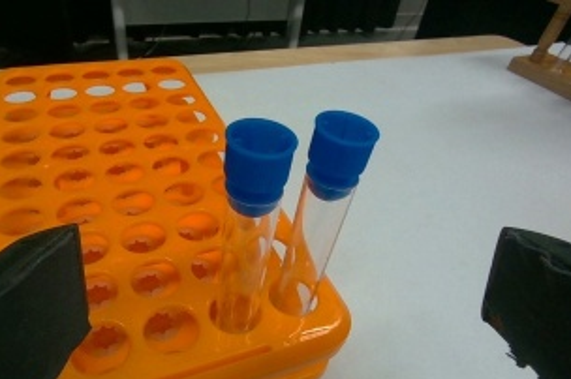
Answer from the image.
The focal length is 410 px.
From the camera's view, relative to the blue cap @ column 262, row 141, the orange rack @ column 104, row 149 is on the left.
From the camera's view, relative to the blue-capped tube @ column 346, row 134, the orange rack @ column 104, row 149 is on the left.
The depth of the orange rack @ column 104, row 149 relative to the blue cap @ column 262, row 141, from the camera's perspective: farther.
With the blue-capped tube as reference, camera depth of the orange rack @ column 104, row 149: farther.
